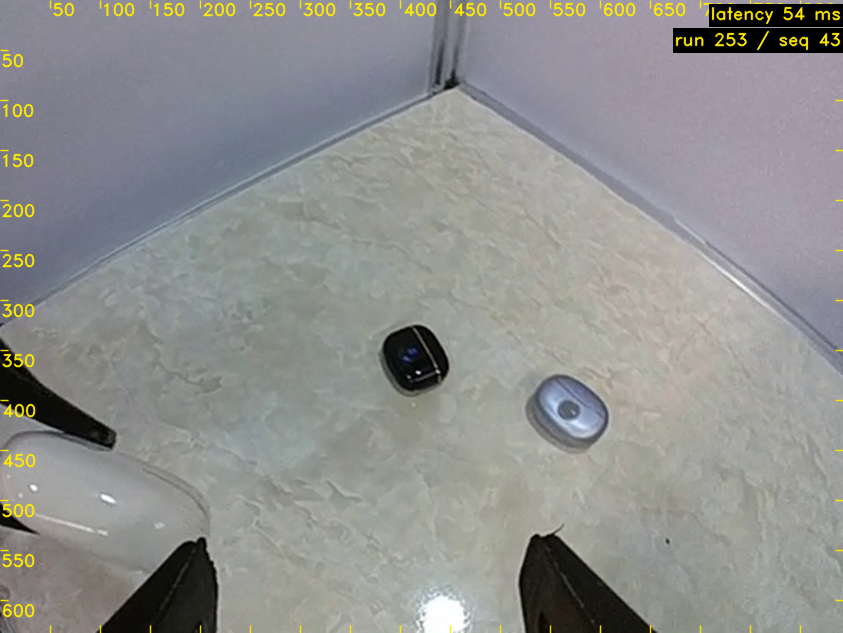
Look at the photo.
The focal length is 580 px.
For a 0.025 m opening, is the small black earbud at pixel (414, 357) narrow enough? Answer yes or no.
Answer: No.
